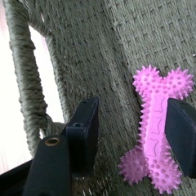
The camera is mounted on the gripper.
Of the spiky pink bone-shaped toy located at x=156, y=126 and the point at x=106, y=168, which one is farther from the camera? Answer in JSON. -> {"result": "point at x=106, y=168"}
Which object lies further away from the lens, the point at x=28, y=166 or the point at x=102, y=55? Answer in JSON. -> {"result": "point at x=102, y=55"}
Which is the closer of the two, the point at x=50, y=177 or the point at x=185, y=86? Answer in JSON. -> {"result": "point at x=50, y=177"}
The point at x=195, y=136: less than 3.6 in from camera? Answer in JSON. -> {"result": true}
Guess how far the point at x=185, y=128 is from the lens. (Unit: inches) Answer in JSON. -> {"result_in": 3.0}
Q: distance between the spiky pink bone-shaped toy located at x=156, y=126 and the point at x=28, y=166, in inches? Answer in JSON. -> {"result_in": 4.7}
